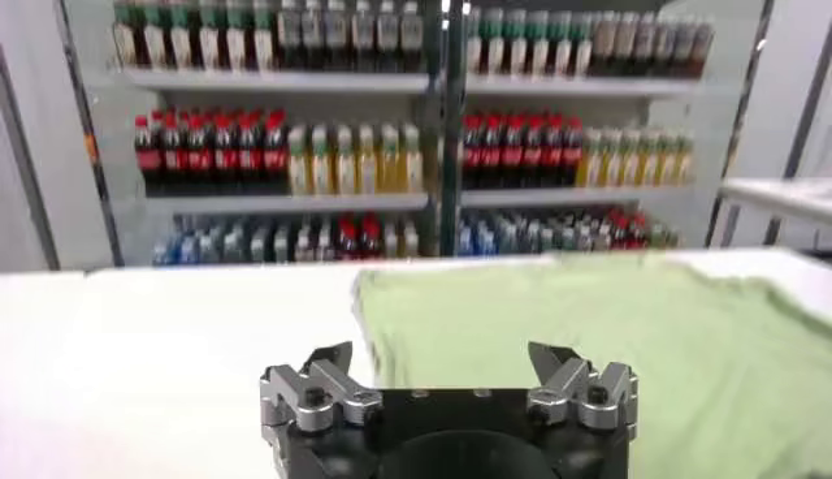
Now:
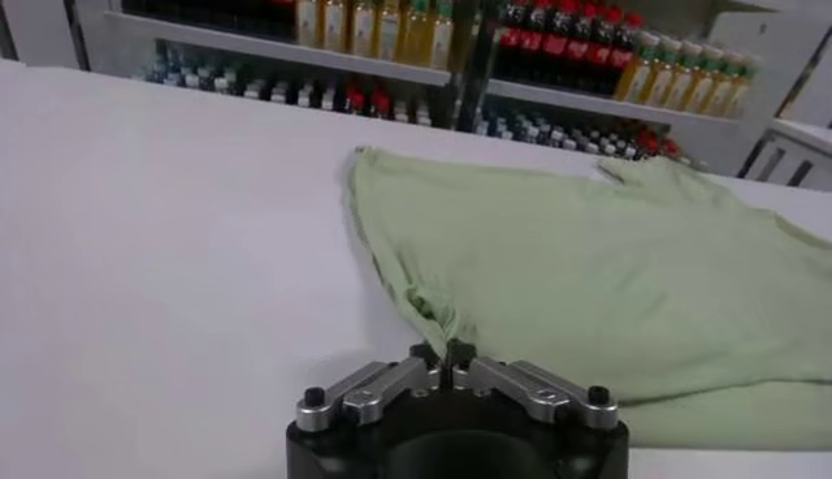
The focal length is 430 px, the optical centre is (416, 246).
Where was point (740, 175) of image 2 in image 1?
[709, 231]
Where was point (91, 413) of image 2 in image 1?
out of view
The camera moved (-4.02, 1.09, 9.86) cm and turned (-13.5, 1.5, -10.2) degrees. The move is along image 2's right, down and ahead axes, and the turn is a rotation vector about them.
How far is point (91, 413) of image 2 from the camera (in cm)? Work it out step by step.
Match in image 1: out of view, so can't triangulate
Depth: about 19.2 cm
